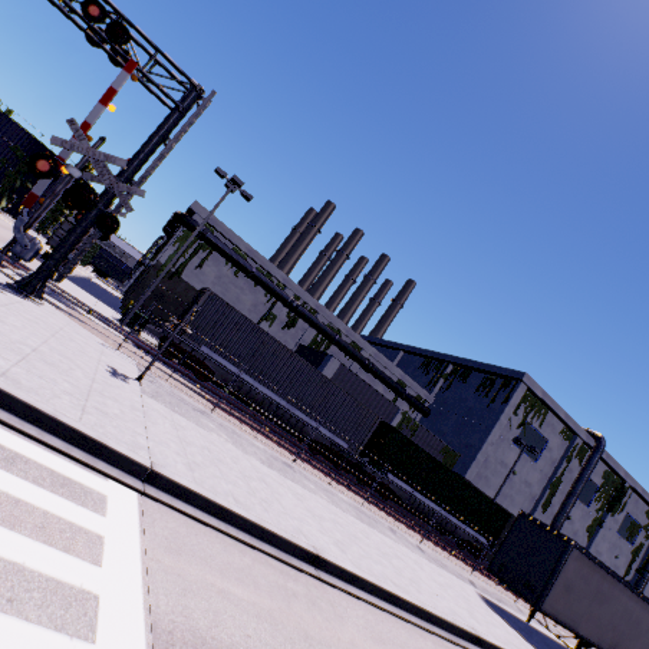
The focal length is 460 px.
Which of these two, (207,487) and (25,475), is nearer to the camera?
(25,475)

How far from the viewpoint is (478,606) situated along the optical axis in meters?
15.0

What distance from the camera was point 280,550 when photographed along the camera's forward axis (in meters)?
8.15

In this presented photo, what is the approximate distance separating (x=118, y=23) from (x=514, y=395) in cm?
3879

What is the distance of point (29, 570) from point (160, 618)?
1.27 m

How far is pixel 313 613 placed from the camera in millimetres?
6713

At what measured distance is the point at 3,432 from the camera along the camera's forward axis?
5.83m

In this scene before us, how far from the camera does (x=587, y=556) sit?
17.0 meters

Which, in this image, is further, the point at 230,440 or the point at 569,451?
the point at 569,451

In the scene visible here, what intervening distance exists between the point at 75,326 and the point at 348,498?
13141 mm

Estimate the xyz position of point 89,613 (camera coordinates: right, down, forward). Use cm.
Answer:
(-196, 243, 383)

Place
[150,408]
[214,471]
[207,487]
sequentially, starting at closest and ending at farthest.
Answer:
[207,487], [214,471], [150,408]

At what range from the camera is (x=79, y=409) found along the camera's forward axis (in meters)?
7.62

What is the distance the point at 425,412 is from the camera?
158 ft

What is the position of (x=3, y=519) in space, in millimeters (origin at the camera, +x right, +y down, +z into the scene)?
(-2970, 1808, 4272)

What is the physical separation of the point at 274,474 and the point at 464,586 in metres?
9.56

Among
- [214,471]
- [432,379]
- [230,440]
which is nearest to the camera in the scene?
[214,471]

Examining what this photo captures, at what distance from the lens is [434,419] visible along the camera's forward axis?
156ft

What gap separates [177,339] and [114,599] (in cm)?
1861

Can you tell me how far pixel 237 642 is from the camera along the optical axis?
4786 mm

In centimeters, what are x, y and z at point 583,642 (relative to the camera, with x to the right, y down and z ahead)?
(1009, 1238, 1745)

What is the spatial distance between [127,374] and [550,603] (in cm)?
1677

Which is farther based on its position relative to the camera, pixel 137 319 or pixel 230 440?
pixel 137 319
